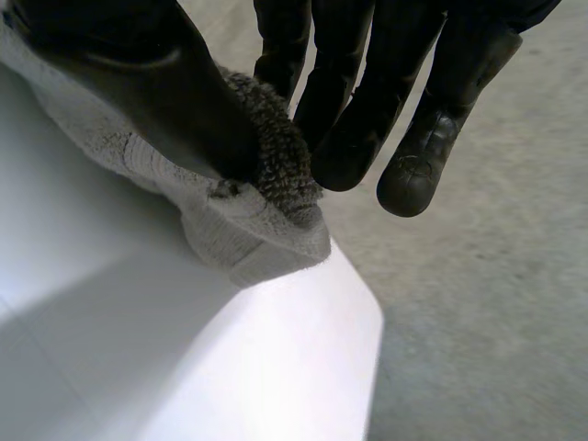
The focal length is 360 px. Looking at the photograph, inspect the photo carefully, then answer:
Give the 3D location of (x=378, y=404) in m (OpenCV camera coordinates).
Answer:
(0.199, 0.422, 0.810)

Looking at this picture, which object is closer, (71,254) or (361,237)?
(71,254)

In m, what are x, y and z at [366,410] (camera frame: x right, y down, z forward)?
(0.101, 0.259, 0.483)

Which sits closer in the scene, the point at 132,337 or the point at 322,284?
the point at 132,337

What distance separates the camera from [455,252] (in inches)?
26.05

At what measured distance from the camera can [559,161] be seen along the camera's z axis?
1.868 feet

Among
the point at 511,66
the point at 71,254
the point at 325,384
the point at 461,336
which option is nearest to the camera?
the point at 71,254

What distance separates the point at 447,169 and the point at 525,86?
0.17 m

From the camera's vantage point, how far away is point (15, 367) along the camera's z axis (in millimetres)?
210

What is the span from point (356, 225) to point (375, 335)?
20.7 cm

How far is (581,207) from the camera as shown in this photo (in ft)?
1.90

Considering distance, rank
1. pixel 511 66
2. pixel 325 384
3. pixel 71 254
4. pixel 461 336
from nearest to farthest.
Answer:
pixel 71 254 < pixel 325 384 < pixel 511 66 < pixel 461 336

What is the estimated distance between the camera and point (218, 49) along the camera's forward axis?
699 millimetres

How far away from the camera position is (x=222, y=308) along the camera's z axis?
1.212 feet

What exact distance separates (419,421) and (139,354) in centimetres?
73.1

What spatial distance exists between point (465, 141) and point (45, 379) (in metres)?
0.63

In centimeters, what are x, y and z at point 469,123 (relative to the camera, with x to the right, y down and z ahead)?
(29.6, -15.6, 59.8)

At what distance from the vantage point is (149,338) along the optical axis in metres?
0.29

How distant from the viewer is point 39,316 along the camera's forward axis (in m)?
0.23

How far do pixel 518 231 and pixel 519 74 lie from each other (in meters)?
0.26

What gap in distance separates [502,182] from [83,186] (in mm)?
612

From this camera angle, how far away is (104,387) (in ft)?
0.79

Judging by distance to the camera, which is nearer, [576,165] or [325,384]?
[325,384]
